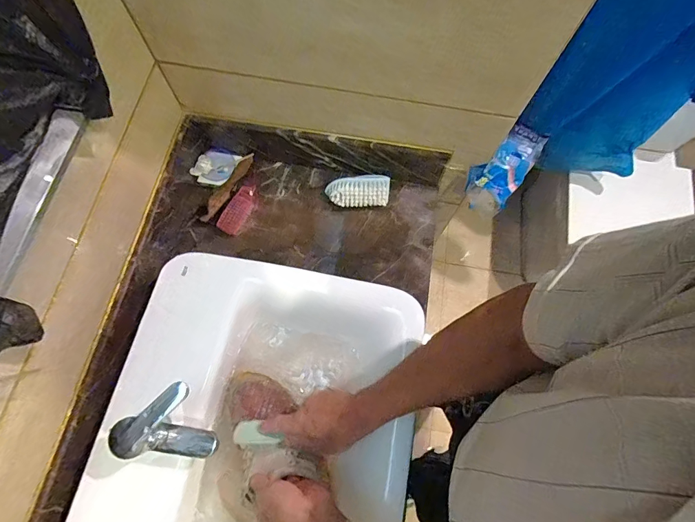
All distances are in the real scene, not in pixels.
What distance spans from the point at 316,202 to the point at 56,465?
60.4 cm

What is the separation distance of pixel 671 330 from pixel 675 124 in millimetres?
1359

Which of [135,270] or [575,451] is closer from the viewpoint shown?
[575,451]

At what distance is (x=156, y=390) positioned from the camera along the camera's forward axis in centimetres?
62.9

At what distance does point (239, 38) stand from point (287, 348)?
49.7 cm

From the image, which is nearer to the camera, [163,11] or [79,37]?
[79,37]

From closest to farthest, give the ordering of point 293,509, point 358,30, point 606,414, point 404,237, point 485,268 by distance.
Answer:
point 606,414 < point 293,509 < point 358,30 < point 404,237 < point 485,268

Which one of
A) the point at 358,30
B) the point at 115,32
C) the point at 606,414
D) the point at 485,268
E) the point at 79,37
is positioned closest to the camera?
the point at 606,414

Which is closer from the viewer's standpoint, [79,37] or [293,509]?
[79,37]

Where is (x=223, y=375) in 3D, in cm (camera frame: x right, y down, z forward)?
(-21.7, 20.0, 66.7)

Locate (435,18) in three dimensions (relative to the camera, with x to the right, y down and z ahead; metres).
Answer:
(0.115, -0.316, 0.499)

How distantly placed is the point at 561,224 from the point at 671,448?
1398mm

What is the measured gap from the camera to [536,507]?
0.266 meters

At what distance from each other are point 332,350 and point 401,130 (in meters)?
0.424

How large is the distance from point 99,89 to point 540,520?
57.2 cm

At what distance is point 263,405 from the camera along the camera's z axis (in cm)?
63.4

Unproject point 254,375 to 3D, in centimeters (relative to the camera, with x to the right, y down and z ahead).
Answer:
(-15.8, 19.4, 64.6)

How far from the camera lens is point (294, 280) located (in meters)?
0.665

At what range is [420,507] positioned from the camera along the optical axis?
2.772 feet

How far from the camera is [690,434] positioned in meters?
0.182

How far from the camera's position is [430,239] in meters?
0.780

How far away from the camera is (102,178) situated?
559 millimetres

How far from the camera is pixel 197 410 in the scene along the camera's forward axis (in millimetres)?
643
